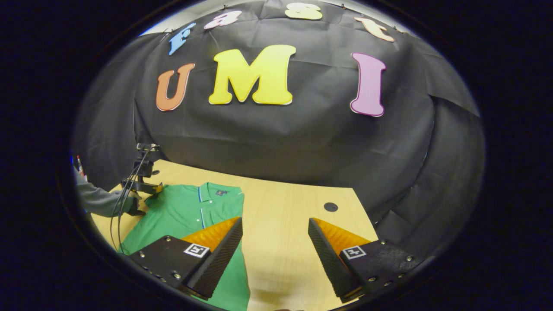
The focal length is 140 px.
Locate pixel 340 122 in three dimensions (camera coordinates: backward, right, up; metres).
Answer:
(-0.450, 0.224, 0.152)

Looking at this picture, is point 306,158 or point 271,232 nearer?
point 271,232

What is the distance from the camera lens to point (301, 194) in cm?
50.3

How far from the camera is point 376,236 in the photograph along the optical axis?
27.8 cm

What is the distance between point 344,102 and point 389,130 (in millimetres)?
233

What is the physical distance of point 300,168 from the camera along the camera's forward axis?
1.844 feet

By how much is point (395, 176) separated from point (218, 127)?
2.836 feet

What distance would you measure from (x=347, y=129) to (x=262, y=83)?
37.1 centimetres

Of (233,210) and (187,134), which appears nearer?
(233,210)

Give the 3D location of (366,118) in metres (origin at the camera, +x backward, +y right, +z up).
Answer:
(-0.421, 0.331, 0.174)

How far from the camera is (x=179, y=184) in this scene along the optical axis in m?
0.489

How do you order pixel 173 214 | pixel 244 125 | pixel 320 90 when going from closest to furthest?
1. pixel 173 214
2. pixel 320 90
3. pixel 244 125

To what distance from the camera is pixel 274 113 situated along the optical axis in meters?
0.480

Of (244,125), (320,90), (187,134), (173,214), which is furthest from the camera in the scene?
(187,134)

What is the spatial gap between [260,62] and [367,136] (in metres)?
0.525

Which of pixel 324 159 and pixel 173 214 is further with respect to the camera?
pixel 324 159

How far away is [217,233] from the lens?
0.335ft

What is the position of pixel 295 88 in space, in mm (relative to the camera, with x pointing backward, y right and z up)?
(-431, 61, 283)

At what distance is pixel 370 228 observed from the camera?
31.4cm

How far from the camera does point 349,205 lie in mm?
437

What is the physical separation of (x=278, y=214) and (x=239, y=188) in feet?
0.623

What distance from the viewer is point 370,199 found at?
570 millimetres

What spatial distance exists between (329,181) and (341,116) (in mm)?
312
